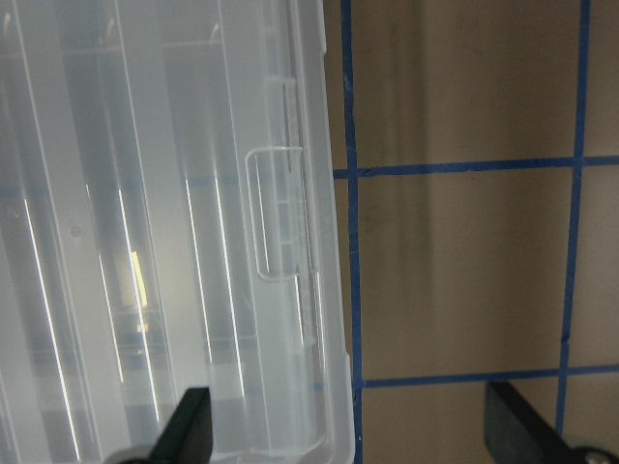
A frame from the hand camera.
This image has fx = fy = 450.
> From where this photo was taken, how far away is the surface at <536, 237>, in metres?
0.483 m
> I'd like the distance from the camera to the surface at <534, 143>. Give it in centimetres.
46.3 cm
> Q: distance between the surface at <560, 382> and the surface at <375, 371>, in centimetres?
21.7 cm
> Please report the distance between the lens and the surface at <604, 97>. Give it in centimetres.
45.5 cm
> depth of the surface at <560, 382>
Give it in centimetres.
51.7 cm
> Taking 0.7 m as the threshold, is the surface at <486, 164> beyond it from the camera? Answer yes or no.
No
